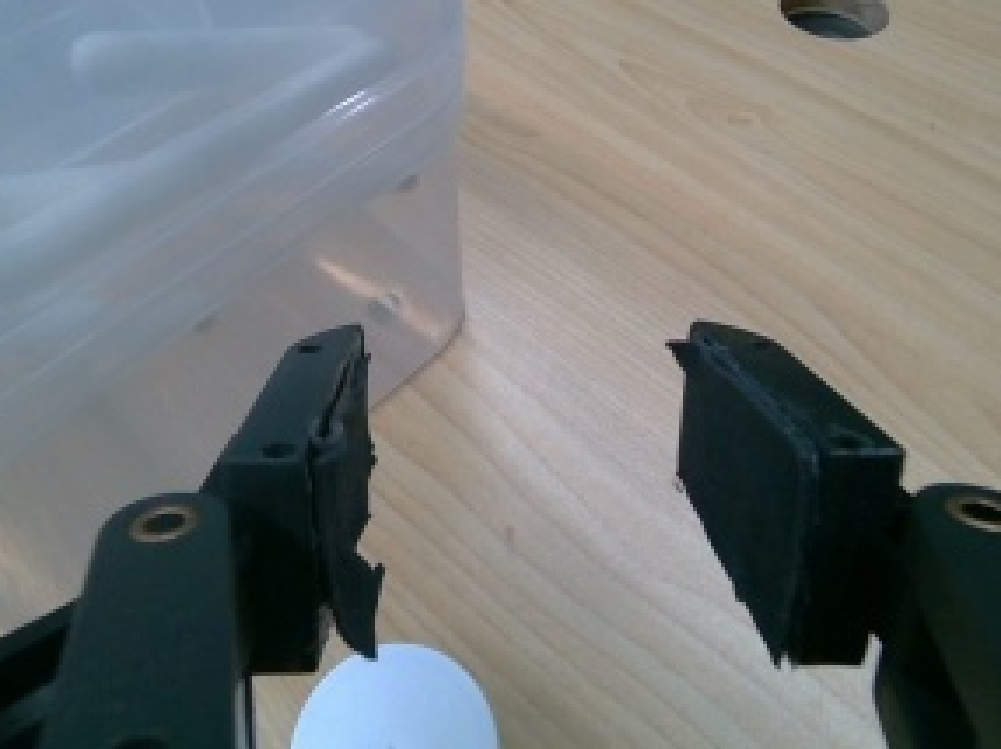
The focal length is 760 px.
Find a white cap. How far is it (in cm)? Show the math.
Position in the image: (400, 701)
Opposite edges: (313, 696), (481, 696)
Apparent size = 481 - 313 = 168 px
Physical size ≈ 3.3 cm
Distance from the camera = focal length * physical size / apparent size = 760 * 3.3 / 168 = 14.9 cm
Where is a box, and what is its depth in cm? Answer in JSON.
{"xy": [92, 120], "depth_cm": 13.5}
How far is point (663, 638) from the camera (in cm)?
20.2
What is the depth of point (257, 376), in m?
0.192
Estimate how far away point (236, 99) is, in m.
0.149
